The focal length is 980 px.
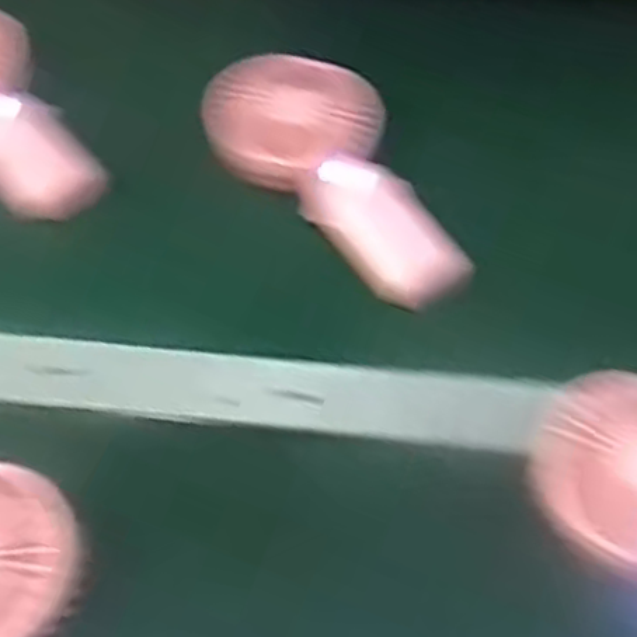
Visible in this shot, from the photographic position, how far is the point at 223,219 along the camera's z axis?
2.671 ft

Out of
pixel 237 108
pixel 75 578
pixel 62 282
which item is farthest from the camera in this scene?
pixel 62 282

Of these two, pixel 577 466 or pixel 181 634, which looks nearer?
pixel 577 466

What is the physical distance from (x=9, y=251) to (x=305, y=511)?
31.2 cm

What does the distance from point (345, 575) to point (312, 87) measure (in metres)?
0.400

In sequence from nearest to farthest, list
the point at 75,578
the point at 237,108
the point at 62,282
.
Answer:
the point at 75,578 → the point at 237,108 → the point at 62,282

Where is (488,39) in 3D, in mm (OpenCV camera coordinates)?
(142, -232, 800)

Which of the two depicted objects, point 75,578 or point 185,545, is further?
point 185,545

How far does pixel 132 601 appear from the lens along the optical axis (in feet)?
2.577

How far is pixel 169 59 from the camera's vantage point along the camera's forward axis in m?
0.784

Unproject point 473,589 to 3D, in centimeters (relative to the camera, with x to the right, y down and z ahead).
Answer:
(12.1, 20.9, 77.7)

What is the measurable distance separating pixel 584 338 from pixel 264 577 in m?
0.321

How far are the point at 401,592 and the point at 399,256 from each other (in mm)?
341

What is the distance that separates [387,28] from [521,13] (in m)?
0.110

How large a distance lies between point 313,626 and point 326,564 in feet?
0.155

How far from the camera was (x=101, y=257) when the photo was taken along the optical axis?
30.55 inches

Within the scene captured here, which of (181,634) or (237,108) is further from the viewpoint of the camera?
(181,634)

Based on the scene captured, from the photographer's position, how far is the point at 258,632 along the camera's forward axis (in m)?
0.792

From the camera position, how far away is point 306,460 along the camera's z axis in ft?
2.693

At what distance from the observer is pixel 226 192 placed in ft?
2.662

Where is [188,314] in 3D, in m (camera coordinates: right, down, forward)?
(-0.106, -0.004, 0.809)

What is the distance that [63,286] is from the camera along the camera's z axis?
0.761m

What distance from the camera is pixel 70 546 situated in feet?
1.448
